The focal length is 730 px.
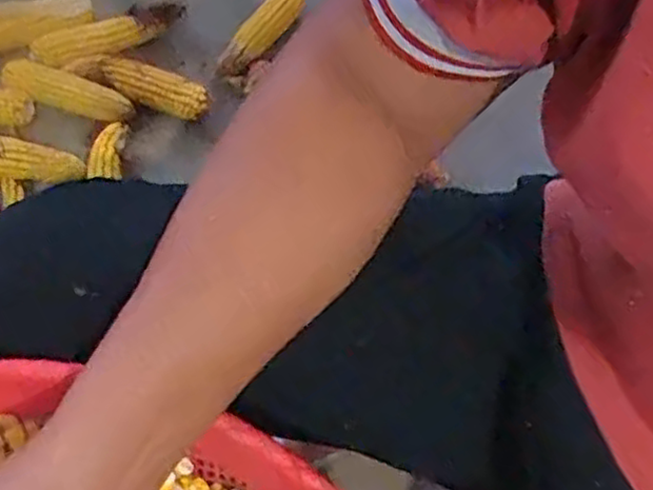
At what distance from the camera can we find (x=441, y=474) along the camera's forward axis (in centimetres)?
43.7

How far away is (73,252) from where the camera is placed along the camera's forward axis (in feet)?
1.251

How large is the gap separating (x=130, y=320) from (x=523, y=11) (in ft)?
0.637

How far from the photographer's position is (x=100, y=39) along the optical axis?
96.7cm

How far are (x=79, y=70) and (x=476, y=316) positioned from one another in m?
0.710

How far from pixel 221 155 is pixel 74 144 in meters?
0.693

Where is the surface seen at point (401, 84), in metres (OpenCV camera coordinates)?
(0.033, -0.072, 0.337)

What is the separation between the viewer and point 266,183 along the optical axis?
0.329 m

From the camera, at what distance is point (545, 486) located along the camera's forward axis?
1.451 feet

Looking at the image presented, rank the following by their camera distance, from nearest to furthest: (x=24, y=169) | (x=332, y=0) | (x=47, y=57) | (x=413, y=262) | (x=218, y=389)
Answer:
(x=218, y=389), (x=332, y=0), (x=413, y=262), (x=24, y=169), (x=47, y=57)

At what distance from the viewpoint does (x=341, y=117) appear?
1.094ft

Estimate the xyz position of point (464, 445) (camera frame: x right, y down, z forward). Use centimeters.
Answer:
(7.6, 11.3, 43.7)

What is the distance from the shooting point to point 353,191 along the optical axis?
0.336 m

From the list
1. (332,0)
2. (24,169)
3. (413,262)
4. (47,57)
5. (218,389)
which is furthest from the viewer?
(47,57)

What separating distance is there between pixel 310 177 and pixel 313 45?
0.067 metres

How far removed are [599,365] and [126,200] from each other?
0.823 feet

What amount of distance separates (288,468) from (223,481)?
0.054 metres

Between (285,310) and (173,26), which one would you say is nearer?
(285,310)

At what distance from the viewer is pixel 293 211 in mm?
324

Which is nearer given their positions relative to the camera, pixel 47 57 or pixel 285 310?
pixel 285 310

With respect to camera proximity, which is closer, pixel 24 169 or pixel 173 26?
pixel 24 169

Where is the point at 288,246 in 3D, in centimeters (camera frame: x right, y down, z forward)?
(-1.7, 0.0, 32.5)

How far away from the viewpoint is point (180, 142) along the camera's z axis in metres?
0.984
